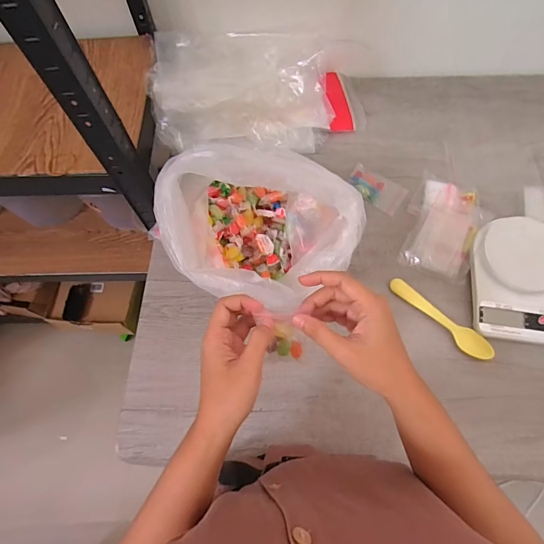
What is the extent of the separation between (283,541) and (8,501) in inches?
70.89

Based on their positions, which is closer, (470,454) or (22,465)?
(470,454)

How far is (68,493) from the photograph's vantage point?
157.3 cm

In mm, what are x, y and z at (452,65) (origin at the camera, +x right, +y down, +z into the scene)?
(341, -391, 681)

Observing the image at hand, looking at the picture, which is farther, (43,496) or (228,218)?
(43,496)

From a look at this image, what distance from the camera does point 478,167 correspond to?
2.038 ft

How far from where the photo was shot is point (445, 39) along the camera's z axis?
0.661 meters

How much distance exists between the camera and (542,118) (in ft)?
2.176

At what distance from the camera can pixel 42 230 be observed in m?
0.925

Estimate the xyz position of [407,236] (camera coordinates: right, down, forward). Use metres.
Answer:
(0.210, -0.055, 0.553)

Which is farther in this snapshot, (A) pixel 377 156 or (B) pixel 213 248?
(A) pixel 377 156

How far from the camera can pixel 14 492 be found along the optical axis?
4.737 ft

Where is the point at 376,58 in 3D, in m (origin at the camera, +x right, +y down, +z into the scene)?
(0.211, -0.429, 0.722)

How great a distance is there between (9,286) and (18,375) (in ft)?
1.691

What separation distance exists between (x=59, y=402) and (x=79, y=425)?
152mm

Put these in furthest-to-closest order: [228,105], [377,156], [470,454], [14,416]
[14,416]
[377,156]
[228,105]
[470,454]

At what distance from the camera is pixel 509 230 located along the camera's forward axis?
51.5 centimetres

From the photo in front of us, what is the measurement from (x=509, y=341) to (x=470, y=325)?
4.8cm

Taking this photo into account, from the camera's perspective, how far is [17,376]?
1430 millimetres

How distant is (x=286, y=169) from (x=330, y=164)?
264 mm

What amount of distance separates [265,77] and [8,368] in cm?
149.2

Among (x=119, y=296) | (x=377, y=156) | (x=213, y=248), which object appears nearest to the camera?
(x=213, y=248)

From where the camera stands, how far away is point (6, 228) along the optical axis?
0.917 meters
